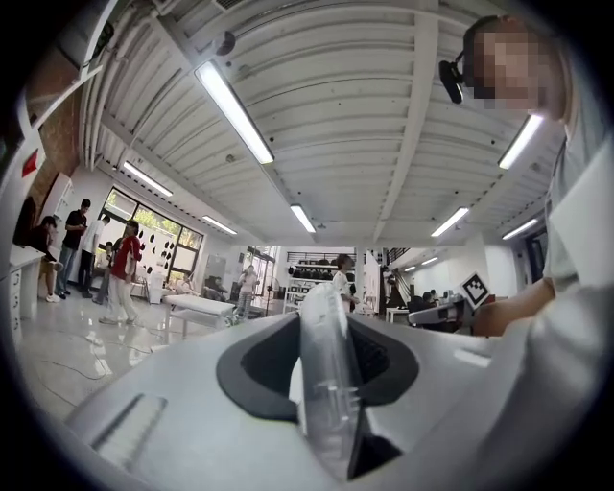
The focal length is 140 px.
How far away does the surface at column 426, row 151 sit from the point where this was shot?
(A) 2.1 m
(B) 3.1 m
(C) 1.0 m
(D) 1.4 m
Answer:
(D)
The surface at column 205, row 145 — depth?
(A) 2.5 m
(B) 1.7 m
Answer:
(B)
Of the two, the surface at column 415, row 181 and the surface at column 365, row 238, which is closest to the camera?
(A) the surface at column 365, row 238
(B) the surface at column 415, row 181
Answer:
(B)
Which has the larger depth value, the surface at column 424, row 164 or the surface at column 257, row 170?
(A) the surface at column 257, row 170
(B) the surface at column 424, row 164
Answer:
(A)
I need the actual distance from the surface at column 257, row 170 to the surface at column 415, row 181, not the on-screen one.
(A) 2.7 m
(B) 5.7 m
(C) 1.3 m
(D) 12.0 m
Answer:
(A)
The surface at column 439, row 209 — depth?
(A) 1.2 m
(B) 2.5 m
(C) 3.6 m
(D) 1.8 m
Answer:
(B)
